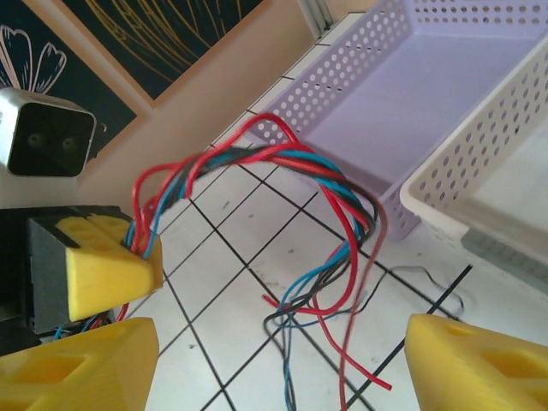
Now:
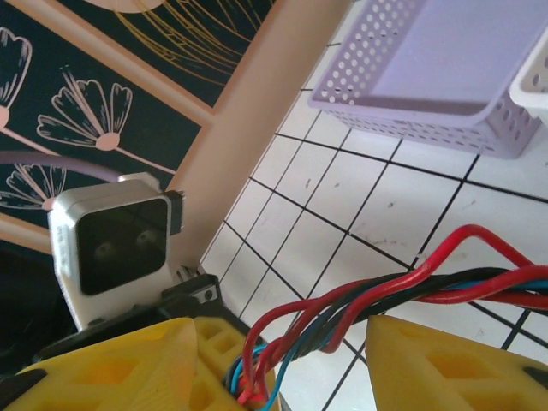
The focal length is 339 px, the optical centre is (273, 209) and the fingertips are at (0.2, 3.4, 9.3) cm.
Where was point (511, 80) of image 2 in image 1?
[404, 181]
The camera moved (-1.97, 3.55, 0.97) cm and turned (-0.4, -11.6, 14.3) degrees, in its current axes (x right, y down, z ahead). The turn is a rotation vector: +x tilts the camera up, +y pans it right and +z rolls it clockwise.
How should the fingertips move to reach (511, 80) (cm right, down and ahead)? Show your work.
In image 1: (404, 181)
Lens distortion: small
Without the rotation = (404, 181) rotated by (0.4, 11.6, -14.3) degrees = (477, 132)
Shift in y = 132 - 80 = 52 px
Pixels from centre = 132 - 209 = -77 px
Depth = (focal length * move down - pixels from centre * move ahead) / shift = (339 * 3.55 - (-77) * 0.97) / 52 = (1203.45 - (-74.69)) / 52 = 1278.14 / 52 = 24.6 cm
Right of the camera: about 17.4 cm
Down from the camera: about -9.4 cm
Offset = (right, down, depth) - fingertips = (17.4, -9.4, 24.6) - (0.2, 3.4, 9.3) = (17.2, -12.8, 15.3) cm
Between the fingers? no
